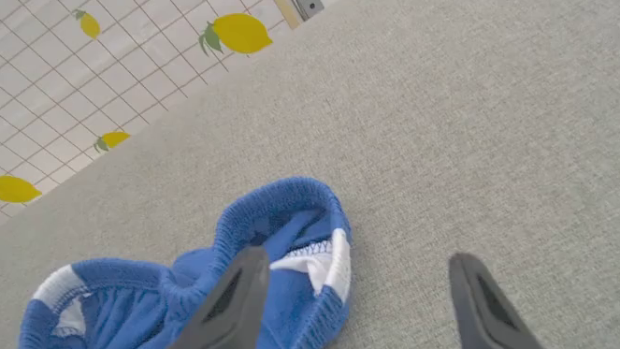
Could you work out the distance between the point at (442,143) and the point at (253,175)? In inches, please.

Approx. 4.4 in.

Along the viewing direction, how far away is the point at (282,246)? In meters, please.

Approx. 0.199 m.

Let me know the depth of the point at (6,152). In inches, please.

Approx. 36.7 in.

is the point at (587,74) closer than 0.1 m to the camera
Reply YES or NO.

NO.

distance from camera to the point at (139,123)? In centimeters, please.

Approx. 94.2 cm.

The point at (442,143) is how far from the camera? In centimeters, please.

Approx. 21.8 cm.

